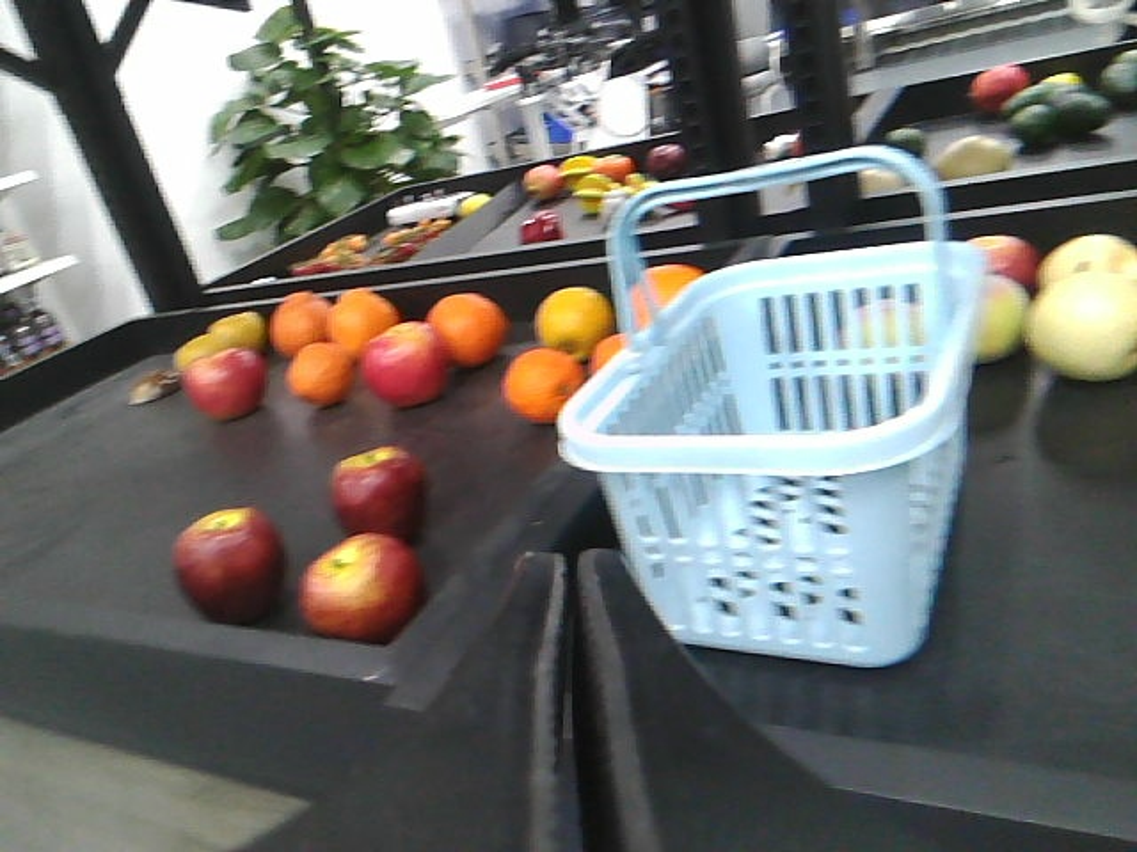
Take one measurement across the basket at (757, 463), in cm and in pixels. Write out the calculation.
Actual size ≈ 26.8 cm
Edges: (733, 648), (798, 159)
Size in the image = sqrt((798 - 733)^2 + (648 - 159)^2) = 493 px
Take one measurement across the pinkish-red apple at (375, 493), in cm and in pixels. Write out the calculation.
Actual size ≈ 7.2 cm
Edges: (333, 493), (425, 493)
Size in the image = 425 - 333 = 92 px
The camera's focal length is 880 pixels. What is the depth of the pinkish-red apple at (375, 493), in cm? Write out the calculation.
Depth = focal length * actual size / size in the image = 880 * 7.2 / 92 = 68.9 cm
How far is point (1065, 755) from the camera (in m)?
0.39
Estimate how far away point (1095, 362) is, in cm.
64.8
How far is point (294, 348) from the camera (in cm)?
128.1
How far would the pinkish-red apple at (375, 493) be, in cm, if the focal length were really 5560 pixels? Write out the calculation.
Depth = focal length * actual size / size in the image = 5560 * 7.2 / 92 = 435.1 cm
